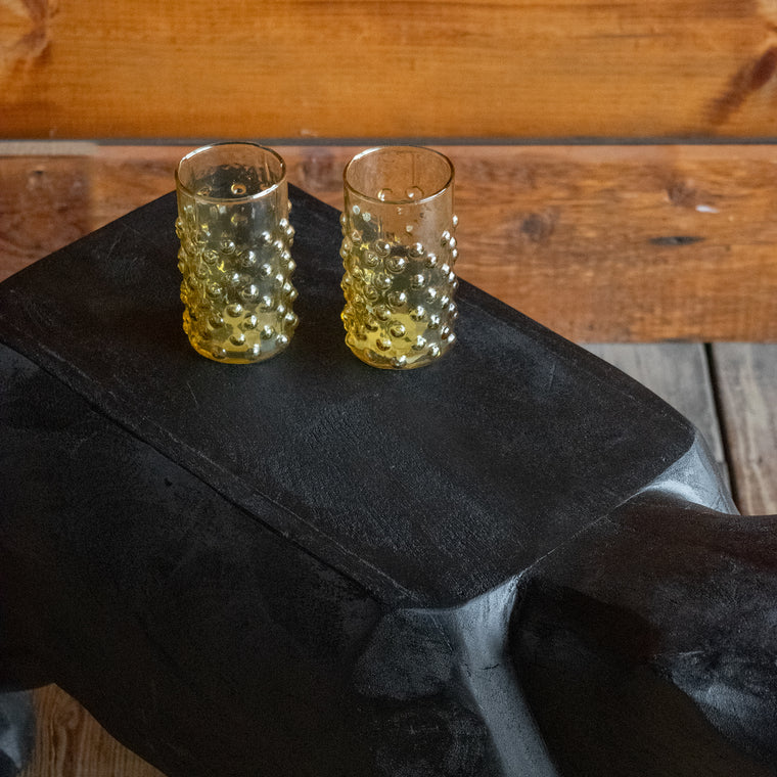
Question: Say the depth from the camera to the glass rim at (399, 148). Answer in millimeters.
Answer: ~1179 millimeters.

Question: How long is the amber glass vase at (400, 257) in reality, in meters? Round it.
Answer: ~0.14 meters.

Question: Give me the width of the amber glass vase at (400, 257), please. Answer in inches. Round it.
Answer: ~3 inches.

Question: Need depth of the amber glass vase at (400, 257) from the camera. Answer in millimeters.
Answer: ~1142 millimeters.

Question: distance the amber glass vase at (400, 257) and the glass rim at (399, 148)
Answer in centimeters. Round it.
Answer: ~8 centimeters.

